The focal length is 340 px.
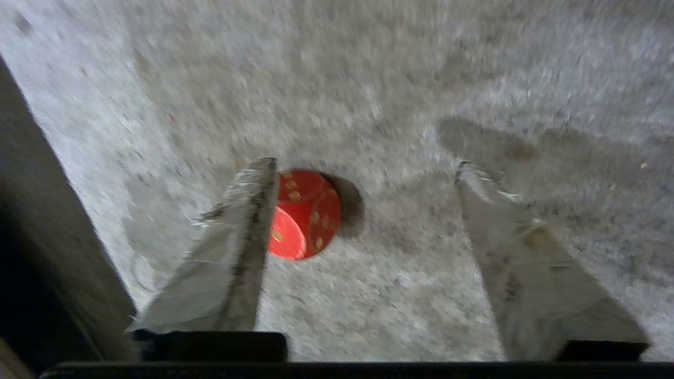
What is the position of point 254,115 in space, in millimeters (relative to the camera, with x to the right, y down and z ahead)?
(-62, -58, 253)

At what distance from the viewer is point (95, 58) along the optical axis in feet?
0.987

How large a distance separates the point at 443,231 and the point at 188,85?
222mm

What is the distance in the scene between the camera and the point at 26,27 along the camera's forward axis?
322 mm

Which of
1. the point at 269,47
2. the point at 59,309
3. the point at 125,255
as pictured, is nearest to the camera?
the point at 269,47

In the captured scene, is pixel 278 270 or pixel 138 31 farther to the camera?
pixel 278 270

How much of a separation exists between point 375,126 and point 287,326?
0.873 ft

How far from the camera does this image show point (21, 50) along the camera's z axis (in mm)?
345

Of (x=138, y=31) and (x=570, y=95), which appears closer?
(x=570, y=95)

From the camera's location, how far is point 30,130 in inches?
16.61

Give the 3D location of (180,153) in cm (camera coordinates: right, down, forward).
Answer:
(-14.5, -3.7, 31.4)

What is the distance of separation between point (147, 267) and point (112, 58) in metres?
0.291

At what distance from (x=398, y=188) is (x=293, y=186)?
0.234 ft

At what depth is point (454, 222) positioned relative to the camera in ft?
0.730

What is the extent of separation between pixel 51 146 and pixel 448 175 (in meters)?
0.474

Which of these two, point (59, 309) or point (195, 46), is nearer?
point (195, 46)

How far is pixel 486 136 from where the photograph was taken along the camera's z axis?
0.187 metres

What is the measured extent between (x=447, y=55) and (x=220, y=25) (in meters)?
0.150

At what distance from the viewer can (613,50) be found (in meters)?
0.146

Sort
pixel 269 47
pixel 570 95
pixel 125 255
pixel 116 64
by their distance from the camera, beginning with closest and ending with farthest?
pixel 570 95 < pixel 269 47 < pixel 116 64 < pixel 125 255

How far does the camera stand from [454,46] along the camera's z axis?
0.565 feet

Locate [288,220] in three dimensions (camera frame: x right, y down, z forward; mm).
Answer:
(-31, 17, 216)

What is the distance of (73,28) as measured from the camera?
0.293 meters
